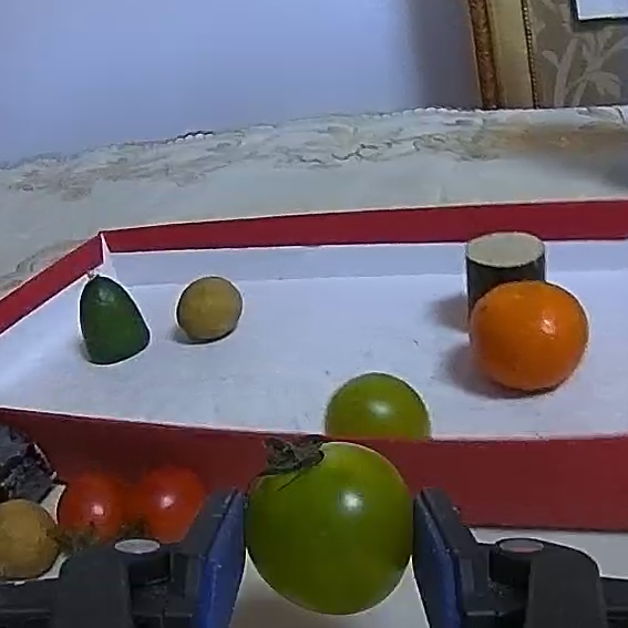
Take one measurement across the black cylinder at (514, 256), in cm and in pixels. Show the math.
Physical size: about 3.6 cm
Endpoints: (465, 276), (545, 245)
Size in pixels = sqrt((545 - 465)^2 + (276 - 245)^2) = 86 px
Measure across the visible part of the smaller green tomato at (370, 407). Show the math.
Physical size: about 3.1 cm
Endpoints: (325, 408), (425, 406)
Size in pixels = sqrt((425 - 325)^2 + (408 - 406)^2) = 100 px
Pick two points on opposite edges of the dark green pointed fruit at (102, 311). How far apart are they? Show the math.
Physical size: about 4.2 cm
Endpoints: (86, 280), (126, 359)
Size in pixels = sqrt((126 - 86)^2 + (359 - 280)^2) = 89 px
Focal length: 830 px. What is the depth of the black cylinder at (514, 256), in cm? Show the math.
Depth = focal length * physical size / size in pixels = 830 * 3.6 / 86 = 34.7 cm
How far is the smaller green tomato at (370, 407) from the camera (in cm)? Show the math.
Depth = focal length * physical size / size in pixels = 830 * 3.1 / 100 = 25.7 cm
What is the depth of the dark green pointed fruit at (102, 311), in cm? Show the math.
Depth = focal length * physical size / size in pixels = 830 * 4.2 / 89 = 39.2 cm
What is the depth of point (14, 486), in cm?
26.7
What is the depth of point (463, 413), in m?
0.296
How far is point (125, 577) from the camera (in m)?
0.089
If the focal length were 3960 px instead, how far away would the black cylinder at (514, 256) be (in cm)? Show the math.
Depth = focal length * physical size / size in pixels = 3960 * 3.6 / 86 = 165.8 cm
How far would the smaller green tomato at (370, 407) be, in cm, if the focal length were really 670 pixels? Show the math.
Depth = focal length * physical size / size in pixels = 670 * 3.1 / 100 = 20.8 cm
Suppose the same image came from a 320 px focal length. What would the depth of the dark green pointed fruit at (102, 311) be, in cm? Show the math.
Depth = focal length * physical size / size in pixels = 320 * 4.2 / 89 = 15.1 cm
